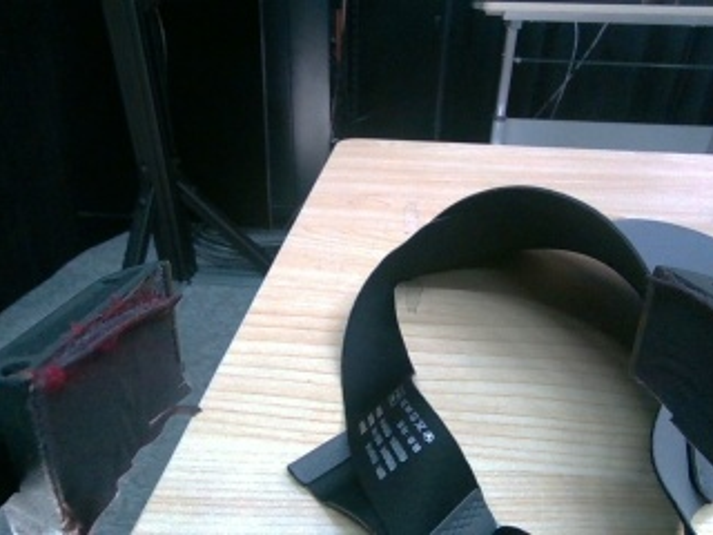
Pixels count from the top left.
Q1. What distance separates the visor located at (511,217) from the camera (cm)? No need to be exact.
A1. 21

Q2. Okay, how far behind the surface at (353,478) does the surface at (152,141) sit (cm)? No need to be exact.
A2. 107

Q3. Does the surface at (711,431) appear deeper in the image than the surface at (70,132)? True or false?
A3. False

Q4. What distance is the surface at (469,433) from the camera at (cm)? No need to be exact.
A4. 17

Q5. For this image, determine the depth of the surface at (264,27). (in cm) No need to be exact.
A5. 139

